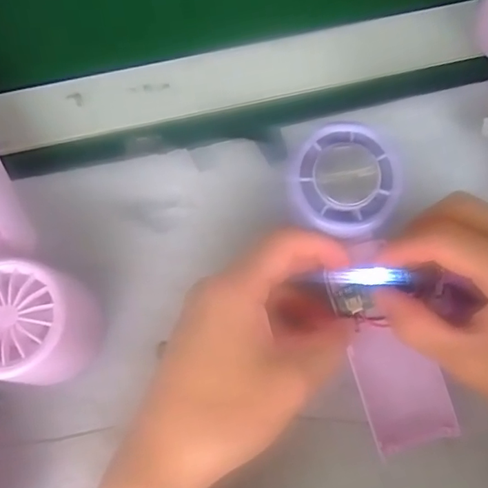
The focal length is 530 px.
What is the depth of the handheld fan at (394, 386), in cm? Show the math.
Edge pixels: (329, 124), (422, 442)
Real size ~ 16.6 cm
Size in pixels = sqrt((422 - 329)**2 + (442 - 124)**2) = 331 px
Distance from the camera = focal length * real size / size in pixels = 530 * 16.6 / 331 = 26.6 cm
